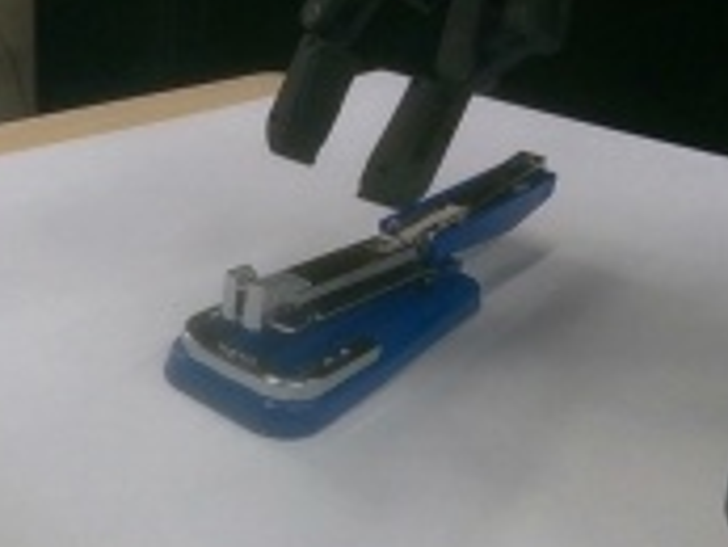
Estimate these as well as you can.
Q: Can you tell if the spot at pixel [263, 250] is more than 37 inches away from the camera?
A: No
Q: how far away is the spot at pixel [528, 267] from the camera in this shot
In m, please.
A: 0.423 metres
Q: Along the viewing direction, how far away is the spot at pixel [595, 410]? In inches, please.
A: 12.6 inches
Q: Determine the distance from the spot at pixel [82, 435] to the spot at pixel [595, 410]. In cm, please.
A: 17.0 centimetres
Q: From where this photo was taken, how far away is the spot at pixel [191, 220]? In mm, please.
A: 406 millimetres
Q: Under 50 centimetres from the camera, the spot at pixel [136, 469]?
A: Yes
